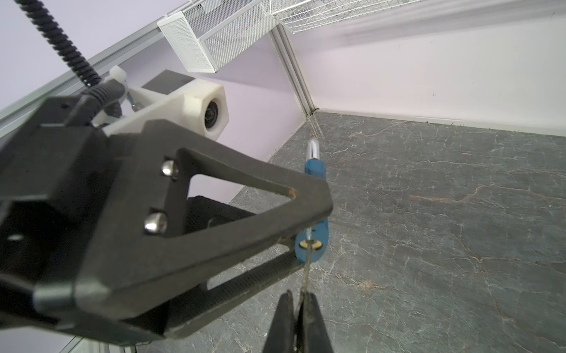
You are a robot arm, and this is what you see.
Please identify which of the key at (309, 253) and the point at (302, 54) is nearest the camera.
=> key at (309, 253)
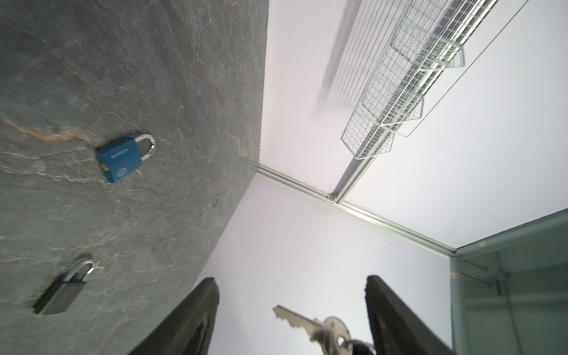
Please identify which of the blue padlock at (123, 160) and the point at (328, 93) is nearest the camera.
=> blue padlock at (123, 160)
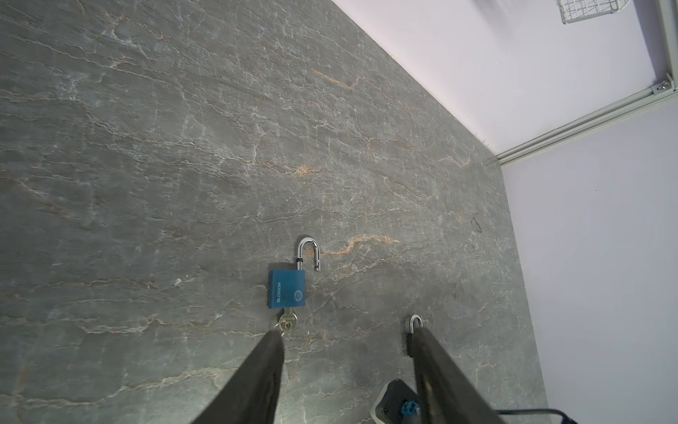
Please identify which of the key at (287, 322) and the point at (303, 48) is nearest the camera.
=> key at (287, 322)
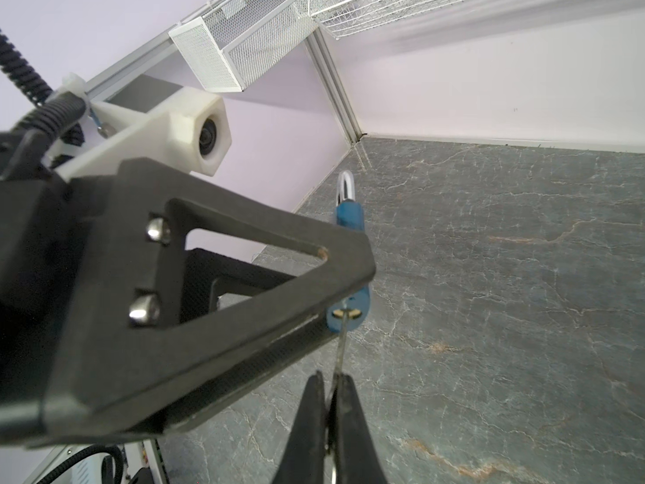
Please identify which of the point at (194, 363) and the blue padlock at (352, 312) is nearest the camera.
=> point at (194, 363)
